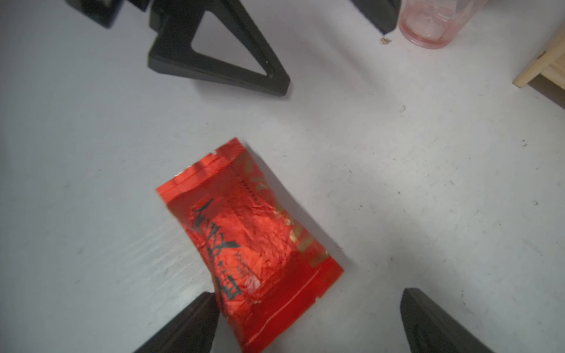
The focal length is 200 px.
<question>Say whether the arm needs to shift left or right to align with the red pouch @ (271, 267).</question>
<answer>Left.</answer>
